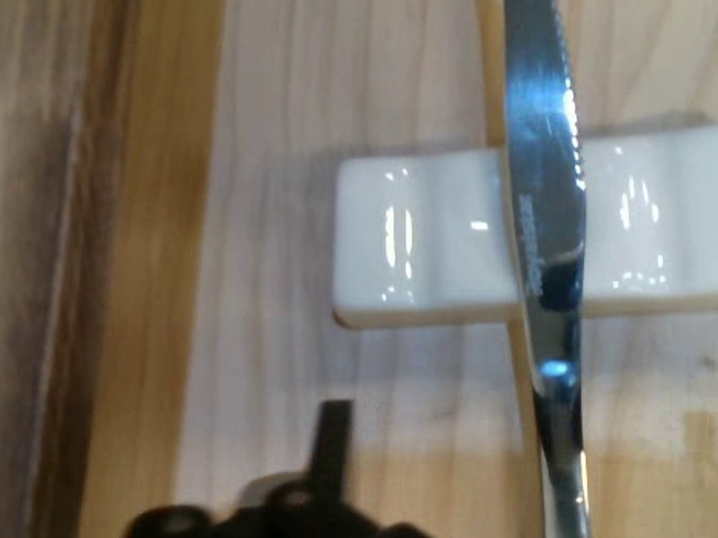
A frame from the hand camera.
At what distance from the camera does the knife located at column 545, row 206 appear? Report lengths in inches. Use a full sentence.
Looking through the camera, the knife located at column 545, row 206 is about 8.9 in away.
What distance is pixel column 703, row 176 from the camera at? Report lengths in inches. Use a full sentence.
The range from the camera to pixel column 703, row 176 is 8.7 in.
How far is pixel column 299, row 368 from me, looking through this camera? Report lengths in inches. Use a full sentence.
The distance from the camera to pixel column 299, row 368 is 10.1 in.
